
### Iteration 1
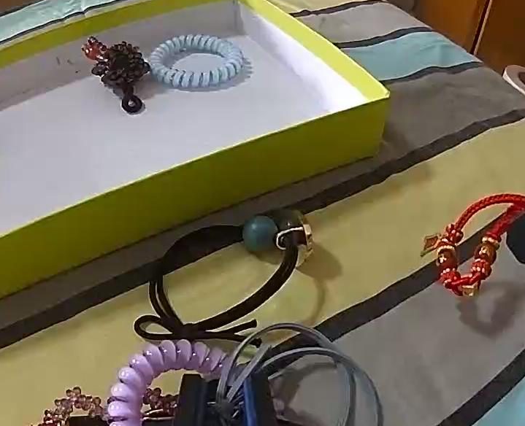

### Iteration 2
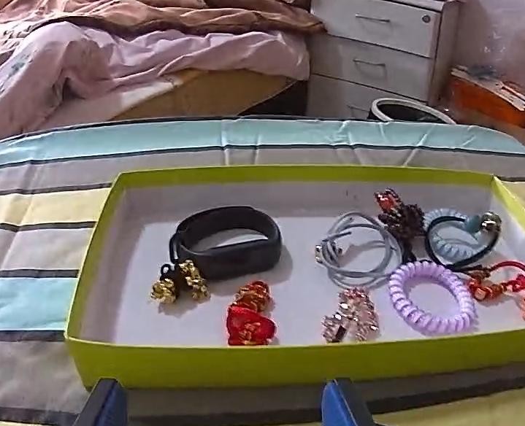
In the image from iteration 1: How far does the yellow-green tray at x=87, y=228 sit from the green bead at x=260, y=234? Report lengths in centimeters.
I'd say 6.1 cm.
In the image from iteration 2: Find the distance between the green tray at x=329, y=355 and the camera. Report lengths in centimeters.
It's roughly 18.1 cm from the lens.
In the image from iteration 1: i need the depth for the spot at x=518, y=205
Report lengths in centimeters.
It's 13.4 cm away.
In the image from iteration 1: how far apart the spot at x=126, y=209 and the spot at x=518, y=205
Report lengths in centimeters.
Estimated: 13.3 cm.
